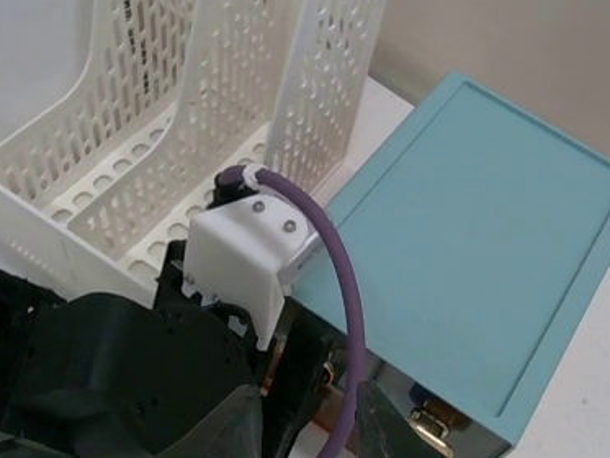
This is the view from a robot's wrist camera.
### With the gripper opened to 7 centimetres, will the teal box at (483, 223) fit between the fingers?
No

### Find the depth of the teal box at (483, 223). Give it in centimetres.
40.1 centimetres

